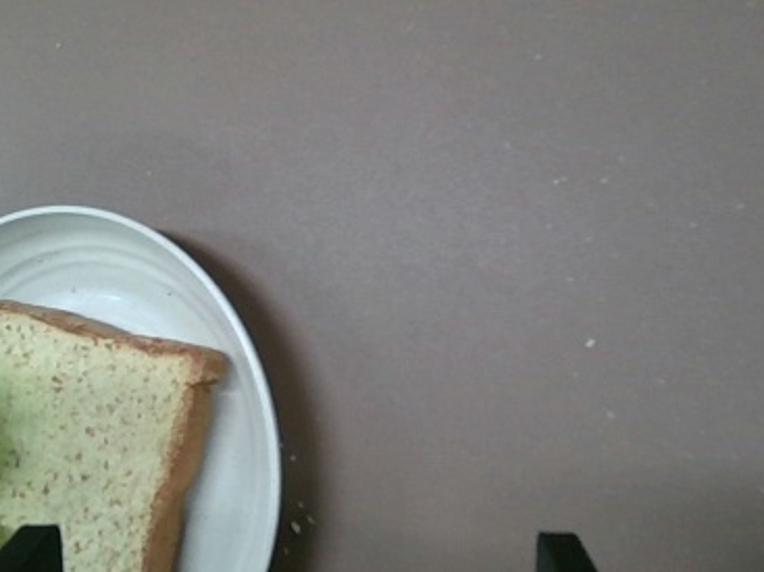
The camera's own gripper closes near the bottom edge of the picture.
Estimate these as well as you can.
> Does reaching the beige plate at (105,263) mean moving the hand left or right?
left
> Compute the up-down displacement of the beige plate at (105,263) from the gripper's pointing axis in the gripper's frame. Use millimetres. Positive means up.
39
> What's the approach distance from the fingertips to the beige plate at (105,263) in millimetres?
161
